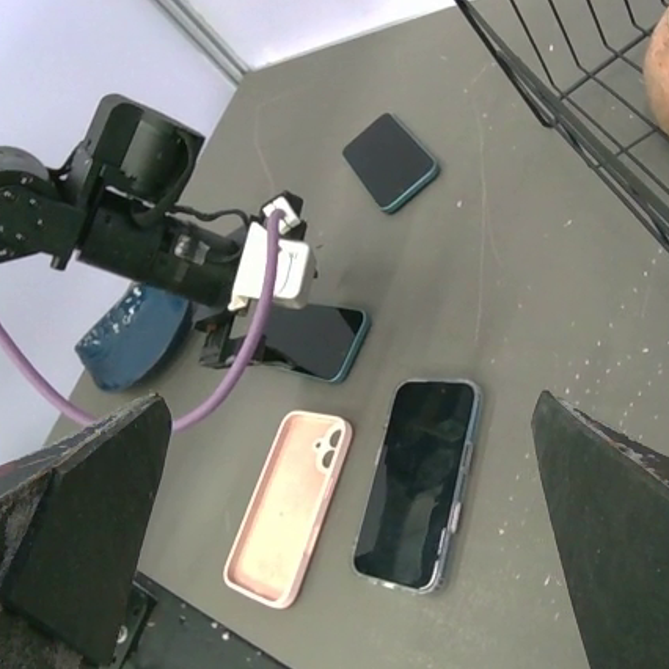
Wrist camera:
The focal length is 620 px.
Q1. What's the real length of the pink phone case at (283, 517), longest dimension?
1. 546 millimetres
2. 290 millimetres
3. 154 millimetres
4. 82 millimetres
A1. 3

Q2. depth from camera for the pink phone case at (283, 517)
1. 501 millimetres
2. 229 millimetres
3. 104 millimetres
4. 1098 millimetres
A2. 1

